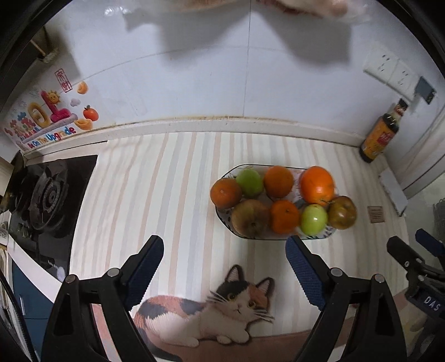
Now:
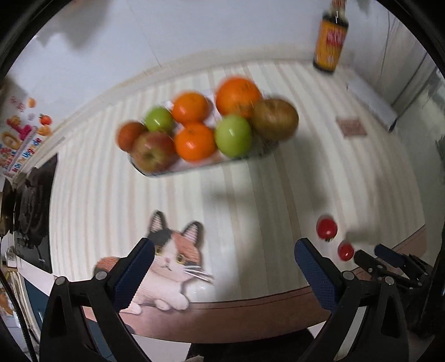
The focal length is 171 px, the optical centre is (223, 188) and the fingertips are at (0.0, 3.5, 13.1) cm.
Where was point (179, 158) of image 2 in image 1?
[267, 227]
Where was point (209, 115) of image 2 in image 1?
[289, 190]
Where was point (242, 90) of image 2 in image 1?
[328, 186]
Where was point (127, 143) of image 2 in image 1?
[227, 203]
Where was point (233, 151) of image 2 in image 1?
[311, 232]
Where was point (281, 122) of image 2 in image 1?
[348, 218]
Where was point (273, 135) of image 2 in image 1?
[340, 226]
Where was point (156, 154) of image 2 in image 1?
[257, 223]
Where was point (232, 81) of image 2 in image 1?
[321, 175]
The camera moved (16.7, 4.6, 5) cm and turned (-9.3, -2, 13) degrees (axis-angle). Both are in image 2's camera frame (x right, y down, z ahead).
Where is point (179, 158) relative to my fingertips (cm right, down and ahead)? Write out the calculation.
Match in image 1: (267, 227)
Lens distortion: small
Without the rotation = (267, 227) rotated by (9.3, 2, -13) degrees = (277, 188)
Shift in x = 277 − 179 = 98 px
Pixels from centre = 277 − 223 = 54 px
Depth = (focal length × move right − pixels from centre × move ahead) / shift = (171 × 16.7 − 54 × 5) / 98 = (2855.7 − 270) / 98 = 2585.7 / 98 = 26.4 cm
Right of the camera ≈ -7.0 cm
Down from the camera ≈ -4.8 cm
Offset = (right, down, depth) − fingertips = (-7.0, -4.8, 26.4) − (0.0, 3.5, 13.1) = (-7.0, -8.3, 13.3) cm
Between the fingers? no
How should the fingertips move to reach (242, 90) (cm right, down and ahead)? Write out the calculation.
Match in image 1: (328, 186)
Lens distortion: too large to triangulate
Estimated depth ≈ 21.2 cm
Right of the camera ≈ 2.6 cm
Down from the camera ≈ -14.0 cm
Offset = (right, down, depth) − fingertips = (2.6, -14.0, 21.2) − (0.0, 3.5, 13.1) = (2.6, -17.5, 8.1) cm
Between the fingers? no
